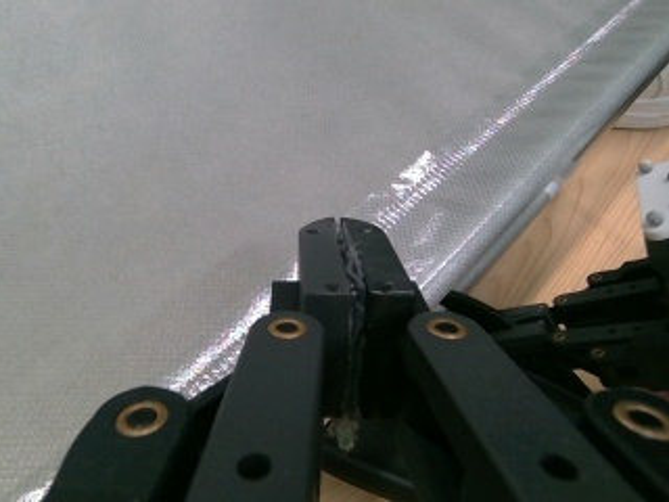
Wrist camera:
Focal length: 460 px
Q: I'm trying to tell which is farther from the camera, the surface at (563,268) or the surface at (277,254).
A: The surface at (563,268).
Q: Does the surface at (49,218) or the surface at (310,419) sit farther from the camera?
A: The surface at (49,218).
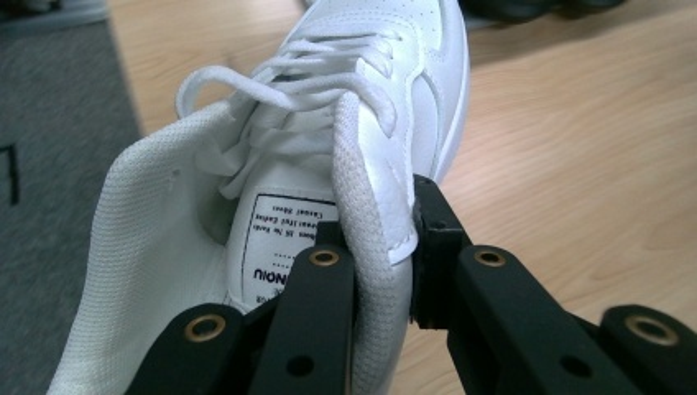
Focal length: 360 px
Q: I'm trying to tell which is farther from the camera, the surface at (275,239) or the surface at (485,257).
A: The surface at (275,239).
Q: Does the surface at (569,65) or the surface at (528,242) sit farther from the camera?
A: The surface at (569,65).
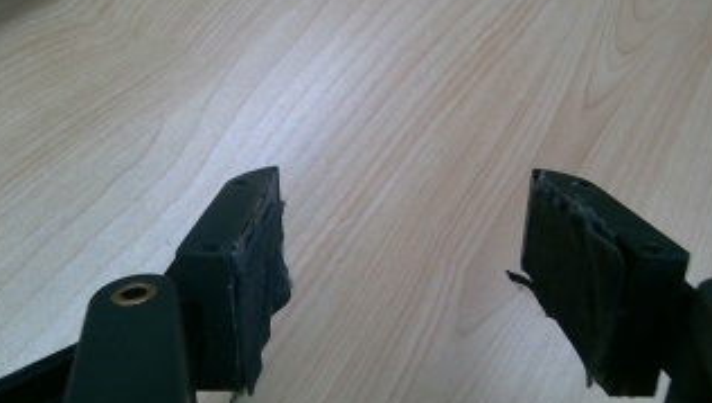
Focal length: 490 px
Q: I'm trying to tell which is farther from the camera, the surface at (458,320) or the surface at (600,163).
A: The surface at (600,163).
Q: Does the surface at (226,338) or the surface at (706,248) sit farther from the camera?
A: The surface at (706,248).
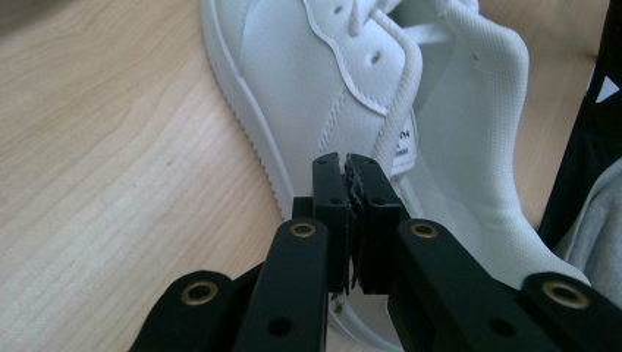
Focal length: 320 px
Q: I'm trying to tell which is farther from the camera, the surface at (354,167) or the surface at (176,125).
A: The surface at (176,125).
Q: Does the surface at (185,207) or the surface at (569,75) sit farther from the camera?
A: The surface at (569,75).
